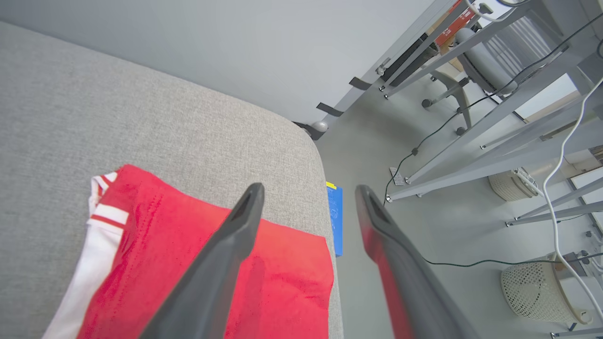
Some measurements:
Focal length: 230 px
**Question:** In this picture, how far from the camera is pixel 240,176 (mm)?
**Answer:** 276

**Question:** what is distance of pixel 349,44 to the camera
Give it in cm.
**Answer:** 41.0

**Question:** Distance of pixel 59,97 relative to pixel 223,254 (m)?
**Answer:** 0.257

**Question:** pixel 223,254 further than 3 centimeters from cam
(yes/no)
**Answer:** yes

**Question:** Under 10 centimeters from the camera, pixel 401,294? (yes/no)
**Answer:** yes

